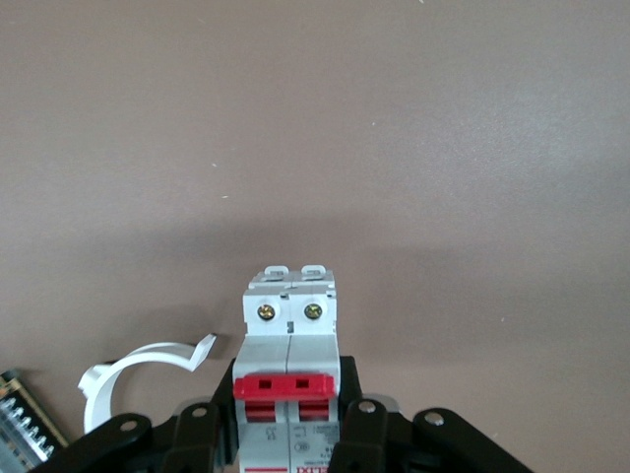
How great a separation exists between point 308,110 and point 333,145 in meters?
0.028

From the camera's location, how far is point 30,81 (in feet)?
0.911

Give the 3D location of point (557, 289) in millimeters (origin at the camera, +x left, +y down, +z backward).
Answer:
(-159, 34, -250)

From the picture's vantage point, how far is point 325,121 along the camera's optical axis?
0.256 m

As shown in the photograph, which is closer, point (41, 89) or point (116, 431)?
point (116, 431)

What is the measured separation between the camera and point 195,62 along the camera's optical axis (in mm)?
262

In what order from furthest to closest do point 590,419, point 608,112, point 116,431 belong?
point 590,419, point 608,112, point 116,431

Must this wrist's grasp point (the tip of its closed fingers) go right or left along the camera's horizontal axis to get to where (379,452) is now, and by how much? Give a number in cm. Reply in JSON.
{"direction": "right", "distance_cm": 2.5}

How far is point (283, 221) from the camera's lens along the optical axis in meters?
0.267

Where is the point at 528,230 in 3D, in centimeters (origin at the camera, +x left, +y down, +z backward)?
(-13.8, -0.5, -24.8)

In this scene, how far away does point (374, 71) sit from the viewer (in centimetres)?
24.8

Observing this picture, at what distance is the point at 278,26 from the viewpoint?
0.252m

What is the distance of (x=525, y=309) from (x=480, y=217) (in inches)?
2.73

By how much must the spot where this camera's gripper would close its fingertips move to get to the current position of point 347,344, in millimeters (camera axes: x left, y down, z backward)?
(-33, 16, -107)

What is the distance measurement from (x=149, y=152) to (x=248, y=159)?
7.4 cm

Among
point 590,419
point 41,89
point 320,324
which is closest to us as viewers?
point 320,324

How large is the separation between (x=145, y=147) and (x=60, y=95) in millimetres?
75

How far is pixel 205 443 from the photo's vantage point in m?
0.097

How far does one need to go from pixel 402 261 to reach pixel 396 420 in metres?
0.151

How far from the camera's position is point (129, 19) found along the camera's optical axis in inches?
10.39

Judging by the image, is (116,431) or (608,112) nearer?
(116,431)

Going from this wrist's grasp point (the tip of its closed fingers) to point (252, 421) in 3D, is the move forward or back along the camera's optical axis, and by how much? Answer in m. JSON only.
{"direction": "back", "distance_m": 0.036}

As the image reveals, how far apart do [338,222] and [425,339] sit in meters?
0.102

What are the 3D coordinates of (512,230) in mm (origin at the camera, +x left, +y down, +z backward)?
(-128, -5, -249)

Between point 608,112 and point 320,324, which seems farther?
point 608,112

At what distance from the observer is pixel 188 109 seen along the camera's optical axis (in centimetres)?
26.6

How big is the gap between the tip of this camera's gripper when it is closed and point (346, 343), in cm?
11.3
